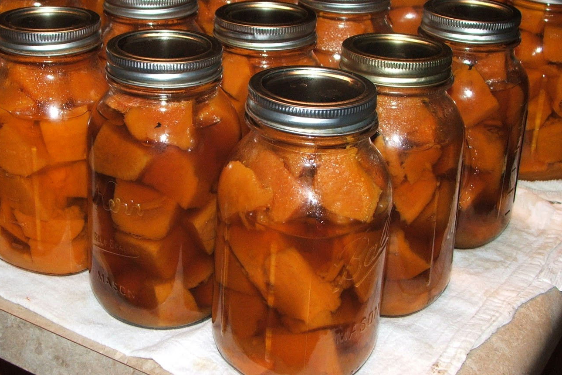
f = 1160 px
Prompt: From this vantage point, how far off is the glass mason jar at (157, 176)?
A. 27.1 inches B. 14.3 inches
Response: A

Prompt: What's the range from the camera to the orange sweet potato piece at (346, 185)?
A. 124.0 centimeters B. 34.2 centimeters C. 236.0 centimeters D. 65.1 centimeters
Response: D

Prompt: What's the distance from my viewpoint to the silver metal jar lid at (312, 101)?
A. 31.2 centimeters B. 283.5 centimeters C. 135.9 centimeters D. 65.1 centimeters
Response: D

